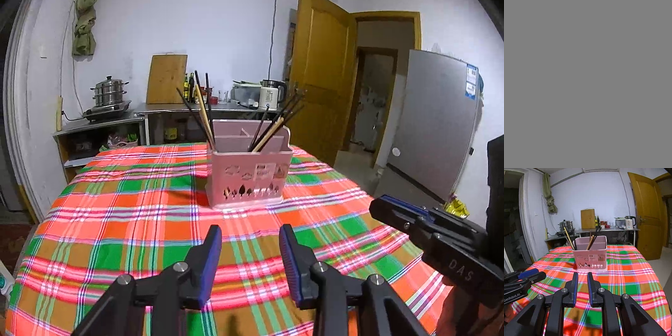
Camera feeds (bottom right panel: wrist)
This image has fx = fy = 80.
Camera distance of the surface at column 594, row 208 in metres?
1.57
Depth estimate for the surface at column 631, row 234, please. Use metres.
1.43
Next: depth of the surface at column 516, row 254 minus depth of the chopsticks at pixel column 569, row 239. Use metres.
1.76
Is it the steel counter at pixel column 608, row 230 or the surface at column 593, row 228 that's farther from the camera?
surface at column 593, row 228
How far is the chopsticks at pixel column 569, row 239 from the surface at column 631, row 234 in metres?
1.49
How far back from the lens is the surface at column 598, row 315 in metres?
0.17
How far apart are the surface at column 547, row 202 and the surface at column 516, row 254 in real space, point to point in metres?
2.25
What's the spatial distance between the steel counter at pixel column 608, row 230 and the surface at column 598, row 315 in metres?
1.32
